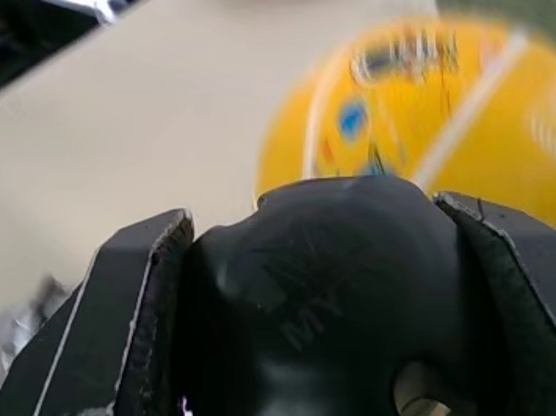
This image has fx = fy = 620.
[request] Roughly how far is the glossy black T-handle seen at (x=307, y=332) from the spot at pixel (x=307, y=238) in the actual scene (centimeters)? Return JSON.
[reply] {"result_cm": 1.3}
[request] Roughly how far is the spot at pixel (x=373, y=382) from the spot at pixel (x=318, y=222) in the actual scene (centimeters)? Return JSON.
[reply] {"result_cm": 2.1}
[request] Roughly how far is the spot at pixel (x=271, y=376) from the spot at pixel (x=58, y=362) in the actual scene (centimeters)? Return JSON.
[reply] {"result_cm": 2.3}
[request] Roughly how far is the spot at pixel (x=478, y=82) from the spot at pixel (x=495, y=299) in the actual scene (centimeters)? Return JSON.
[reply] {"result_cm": 18.9}
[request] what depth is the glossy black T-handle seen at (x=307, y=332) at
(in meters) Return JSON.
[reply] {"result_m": 0.071}
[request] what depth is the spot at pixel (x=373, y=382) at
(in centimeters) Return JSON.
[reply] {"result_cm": 6.9}
